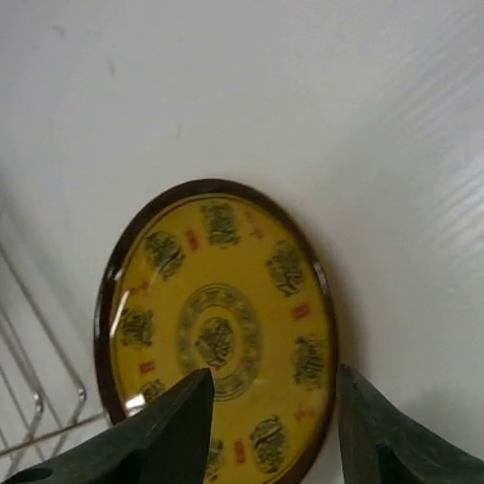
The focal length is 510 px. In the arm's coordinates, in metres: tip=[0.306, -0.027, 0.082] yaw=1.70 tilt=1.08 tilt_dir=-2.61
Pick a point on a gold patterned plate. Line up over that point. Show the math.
Gold patterned plate: at (214, 283)
Spot straight below the gripper: (367, 370)
Offset right in the picture ≈ -0.073 m
Offset up in the picture ≈ 0.039 m
Picture right, in the arm's axes = (cos(yaw), sin(yaw)) = (cos(1.70), sin(1.70)) = (-0.129, 0.992)
Picture up, in the arm's axes = (-sin(yaw), cos(yaw)) = (-0.992, -0.129)
Move = offset right × picture right + offset up × picture up = -0.073 × (-0.129, 0.992) + 0.039 × (-0.992, -0.129) = (-0.029, -0.077) m
Goal = tip + move = (0.306, -0.027) + (-0.029, -0.077) = (0.277, -0.104) m
Length of the move = √((-0.029)² + (-0.077)²) = 0.082 m
Lined up before moving (within 0.02 m)? 0.082 ≥ 0.02, so no
